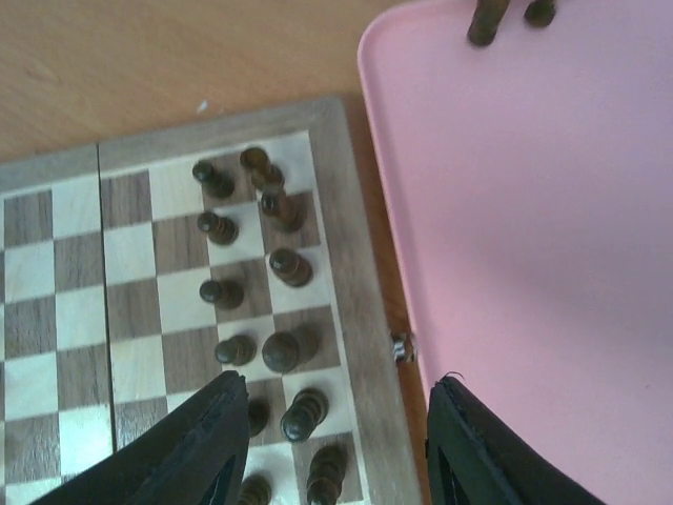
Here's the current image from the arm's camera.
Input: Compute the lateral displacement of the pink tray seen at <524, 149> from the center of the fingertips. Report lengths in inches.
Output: Right by 4.1 inches
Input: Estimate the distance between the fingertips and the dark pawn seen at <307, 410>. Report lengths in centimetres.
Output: Roughly 7.3 centimetres
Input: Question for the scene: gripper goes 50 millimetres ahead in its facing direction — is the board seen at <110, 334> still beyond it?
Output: Yep
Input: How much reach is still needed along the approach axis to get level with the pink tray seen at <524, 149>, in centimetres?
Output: Roughly 16.9 centimetres
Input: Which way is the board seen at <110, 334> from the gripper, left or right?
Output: Left
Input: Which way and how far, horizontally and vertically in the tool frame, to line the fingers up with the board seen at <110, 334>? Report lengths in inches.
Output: Left by 4.8 inches; down by 2.4 inches
